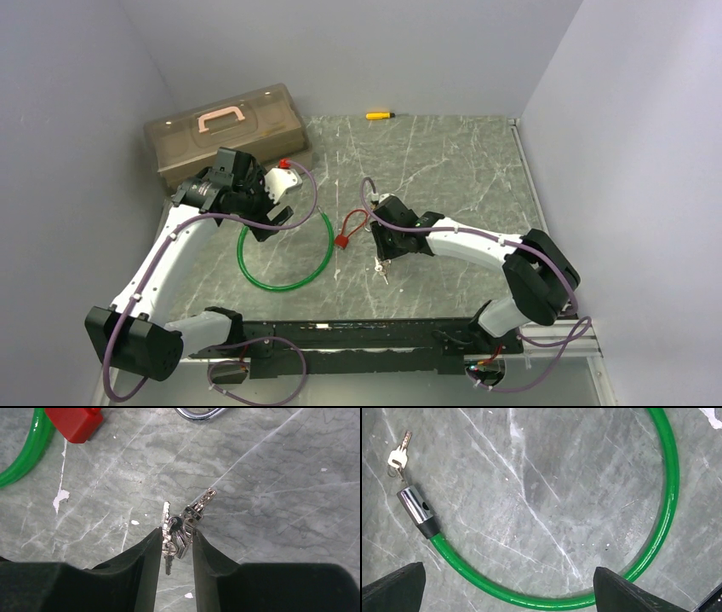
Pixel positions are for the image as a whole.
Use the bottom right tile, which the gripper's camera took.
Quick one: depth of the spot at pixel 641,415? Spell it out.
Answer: Twenty-nine centimetres.
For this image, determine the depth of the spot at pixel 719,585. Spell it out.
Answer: Thirty-two centimetres.
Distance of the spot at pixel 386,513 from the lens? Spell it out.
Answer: Thirty-four centimetres.
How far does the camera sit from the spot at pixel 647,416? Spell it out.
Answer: Twenty-nine centimetres.
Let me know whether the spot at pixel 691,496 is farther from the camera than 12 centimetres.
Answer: Yes.
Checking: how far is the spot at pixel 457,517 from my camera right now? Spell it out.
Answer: Thirty-three centimetres.
